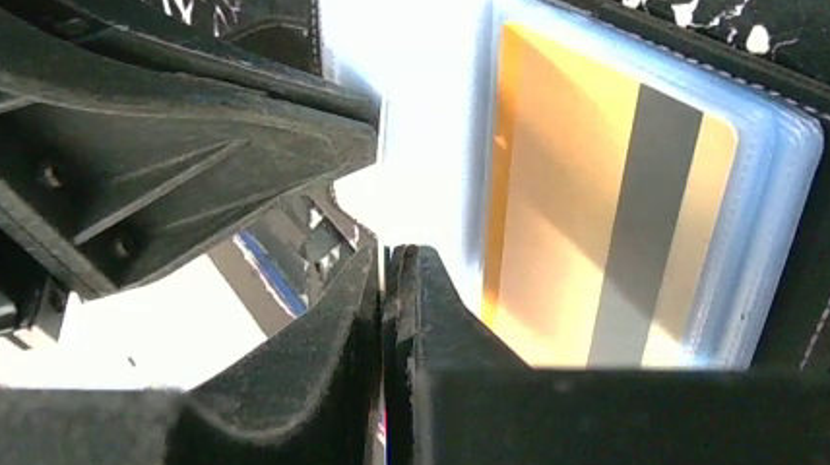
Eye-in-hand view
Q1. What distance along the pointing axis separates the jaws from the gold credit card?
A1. 1.0 centimetres

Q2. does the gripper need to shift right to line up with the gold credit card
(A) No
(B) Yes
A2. (B) Yes

